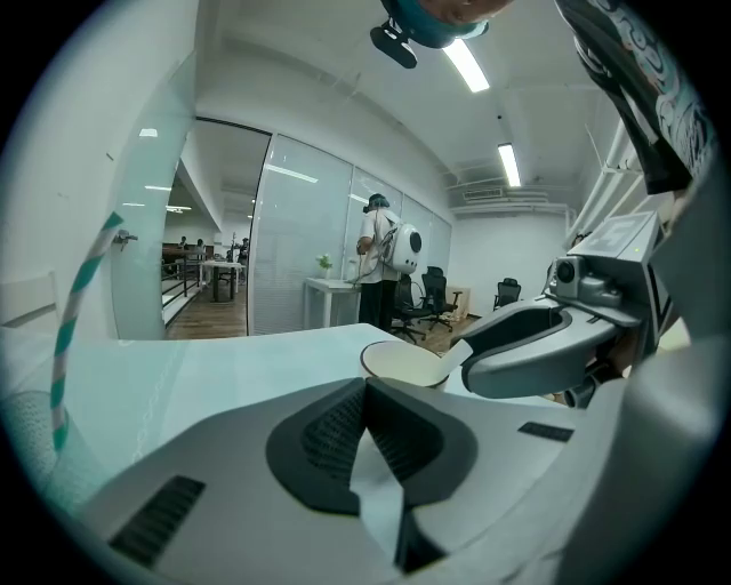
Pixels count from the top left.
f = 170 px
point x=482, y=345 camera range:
11 cm
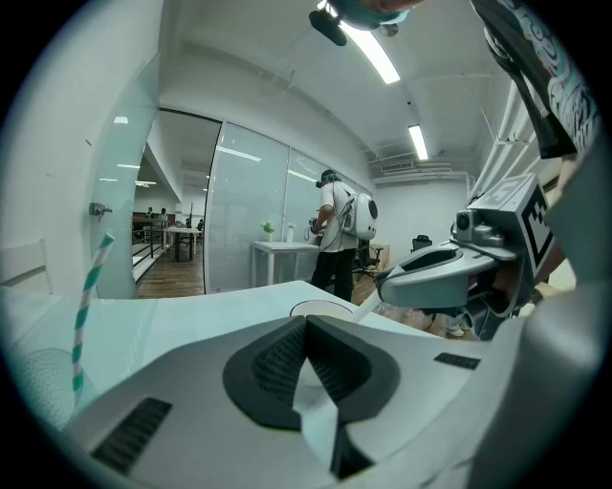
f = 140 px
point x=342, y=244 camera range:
138 cm
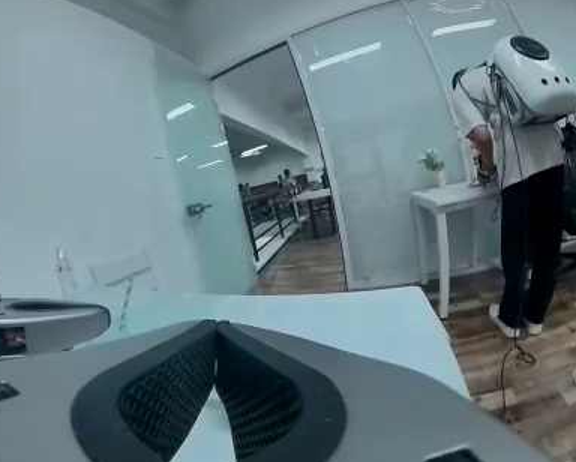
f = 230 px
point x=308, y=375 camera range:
8 cm
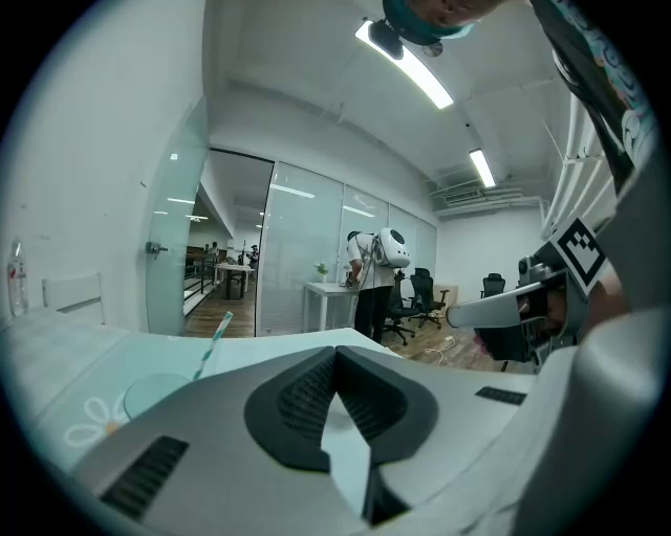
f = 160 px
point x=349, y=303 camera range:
235 cm
